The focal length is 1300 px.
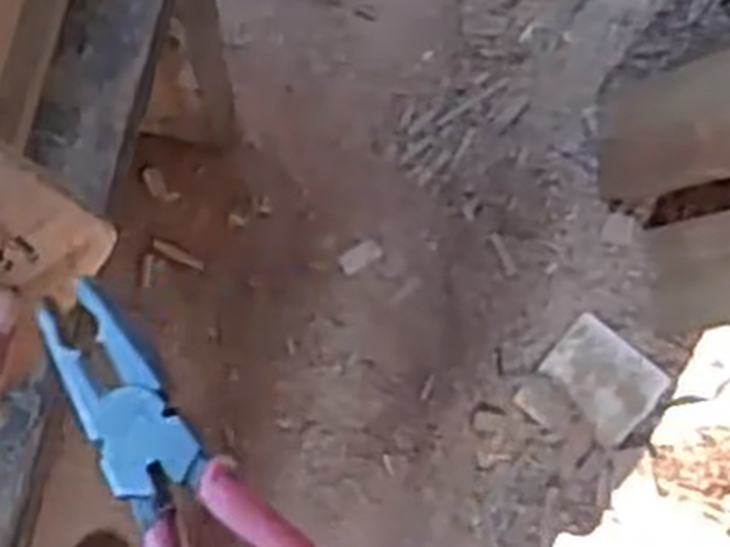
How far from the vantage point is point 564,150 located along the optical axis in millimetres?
1483

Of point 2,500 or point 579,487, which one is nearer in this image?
point 2,500

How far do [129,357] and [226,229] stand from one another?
102.4cm

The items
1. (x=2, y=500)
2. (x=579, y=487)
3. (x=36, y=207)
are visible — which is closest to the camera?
(x=36, y=207)

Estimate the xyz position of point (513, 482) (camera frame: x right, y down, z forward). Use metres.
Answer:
(0.158, 0.224, 1.406)

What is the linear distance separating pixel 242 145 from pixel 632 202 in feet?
1.418

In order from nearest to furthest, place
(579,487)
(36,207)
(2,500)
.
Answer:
1. (36,207)
2. (2,500)
3. (579,487)

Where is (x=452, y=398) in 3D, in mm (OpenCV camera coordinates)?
(95, 137, 1431)

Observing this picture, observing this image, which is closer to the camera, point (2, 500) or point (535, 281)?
point (2, 500)

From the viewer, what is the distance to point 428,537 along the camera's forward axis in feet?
4.579

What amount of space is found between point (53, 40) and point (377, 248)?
691mm

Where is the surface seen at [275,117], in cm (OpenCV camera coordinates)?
(-9.9, -17.1, 143.3)

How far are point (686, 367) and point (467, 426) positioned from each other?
261 mm

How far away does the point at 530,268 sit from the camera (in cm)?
146.8

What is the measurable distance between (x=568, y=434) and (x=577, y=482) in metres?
0.052

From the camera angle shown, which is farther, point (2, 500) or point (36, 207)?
point (2, 500)

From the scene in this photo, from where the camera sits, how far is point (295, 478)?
1.400m

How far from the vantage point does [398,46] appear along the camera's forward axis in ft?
4.837

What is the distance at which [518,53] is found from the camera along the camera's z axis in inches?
58.29

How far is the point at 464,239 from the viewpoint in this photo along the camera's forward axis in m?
1.469

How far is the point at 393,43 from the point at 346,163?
0.477 feet

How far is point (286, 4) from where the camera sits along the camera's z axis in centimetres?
145.1

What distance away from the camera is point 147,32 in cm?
82.6
